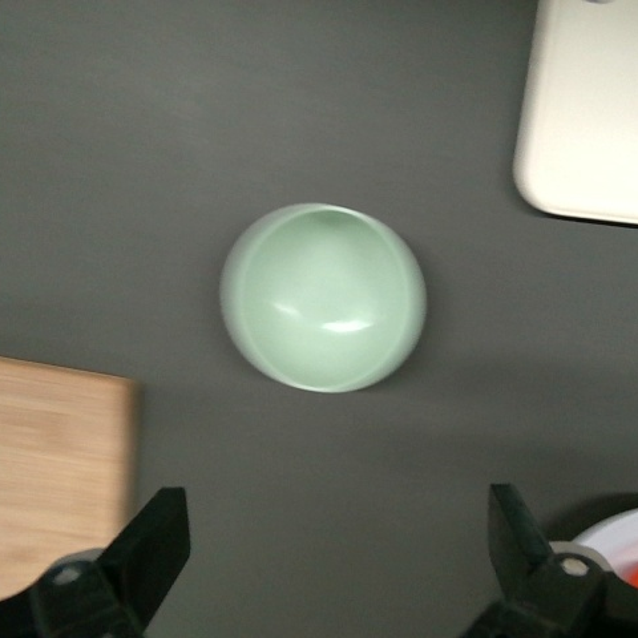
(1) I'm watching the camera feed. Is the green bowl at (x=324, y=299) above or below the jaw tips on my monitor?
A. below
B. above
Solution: B
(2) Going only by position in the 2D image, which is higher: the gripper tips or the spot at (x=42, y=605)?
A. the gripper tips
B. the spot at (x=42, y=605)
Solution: A
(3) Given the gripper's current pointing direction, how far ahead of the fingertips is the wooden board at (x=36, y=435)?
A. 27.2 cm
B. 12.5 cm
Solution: A
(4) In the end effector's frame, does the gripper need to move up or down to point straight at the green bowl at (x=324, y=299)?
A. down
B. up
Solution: B
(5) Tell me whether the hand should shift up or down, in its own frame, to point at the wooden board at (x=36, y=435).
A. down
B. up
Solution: A
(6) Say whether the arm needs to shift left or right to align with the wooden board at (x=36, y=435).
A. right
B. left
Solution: B
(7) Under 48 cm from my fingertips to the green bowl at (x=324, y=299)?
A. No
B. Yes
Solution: B
